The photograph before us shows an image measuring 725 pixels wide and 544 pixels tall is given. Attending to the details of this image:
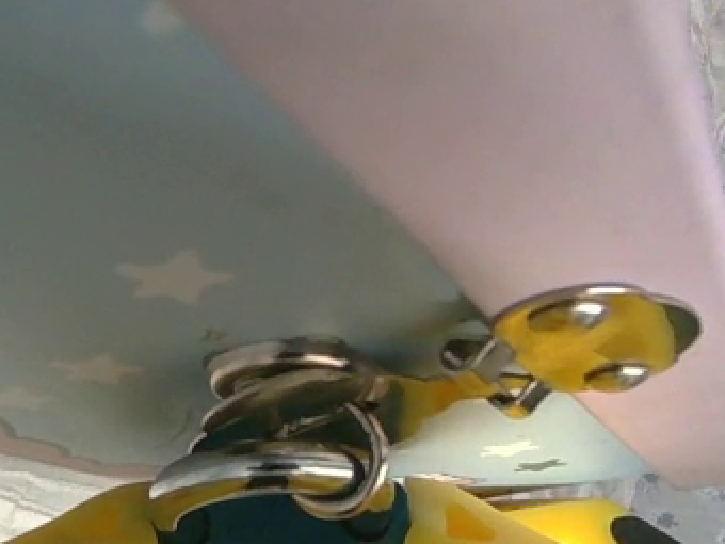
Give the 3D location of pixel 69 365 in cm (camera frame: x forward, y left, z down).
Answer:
(7.6, 2.7, 0.9)

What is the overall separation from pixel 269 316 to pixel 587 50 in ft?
0.109

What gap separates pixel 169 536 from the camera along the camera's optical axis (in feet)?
0.263

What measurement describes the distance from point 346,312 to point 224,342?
12 mm

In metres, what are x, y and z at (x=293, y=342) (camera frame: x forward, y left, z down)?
(0.070, 0.006, 0.006)

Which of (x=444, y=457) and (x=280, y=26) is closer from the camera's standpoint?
(x=280, y=26)

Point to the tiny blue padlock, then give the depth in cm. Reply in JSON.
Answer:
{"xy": [267, 540], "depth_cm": 8.1}

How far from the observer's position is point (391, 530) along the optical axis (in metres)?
0.085

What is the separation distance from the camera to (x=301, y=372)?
7.2 cm

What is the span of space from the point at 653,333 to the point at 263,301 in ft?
0.092

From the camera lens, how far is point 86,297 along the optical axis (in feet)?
0.208

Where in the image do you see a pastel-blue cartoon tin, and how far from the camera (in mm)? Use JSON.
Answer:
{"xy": [1, 37], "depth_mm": 39}

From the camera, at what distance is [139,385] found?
0.081m

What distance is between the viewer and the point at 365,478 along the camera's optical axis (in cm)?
7.7

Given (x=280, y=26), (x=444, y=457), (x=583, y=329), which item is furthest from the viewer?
(x=444, y=457)

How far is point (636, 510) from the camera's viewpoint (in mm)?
675

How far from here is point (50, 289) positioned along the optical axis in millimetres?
62

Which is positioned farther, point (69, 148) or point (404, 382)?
point (404, 382)

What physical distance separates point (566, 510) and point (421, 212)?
0.279 ft
